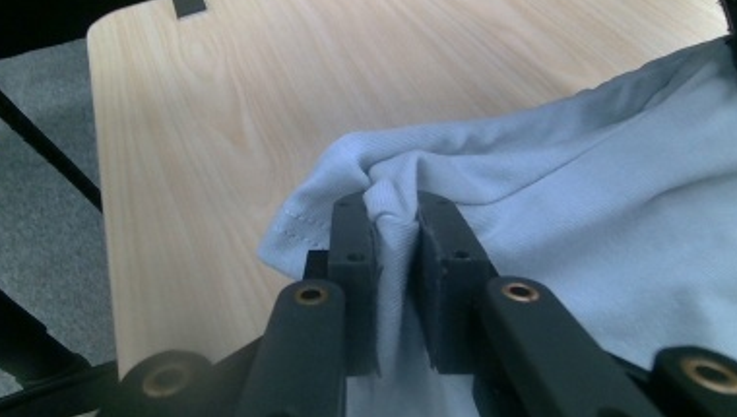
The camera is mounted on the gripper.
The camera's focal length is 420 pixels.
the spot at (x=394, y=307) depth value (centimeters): 9
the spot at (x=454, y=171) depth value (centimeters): 13
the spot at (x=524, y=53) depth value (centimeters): 24
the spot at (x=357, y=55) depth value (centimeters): 25
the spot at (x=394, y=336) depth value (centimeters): 9
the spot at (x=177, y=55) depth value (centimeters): 26
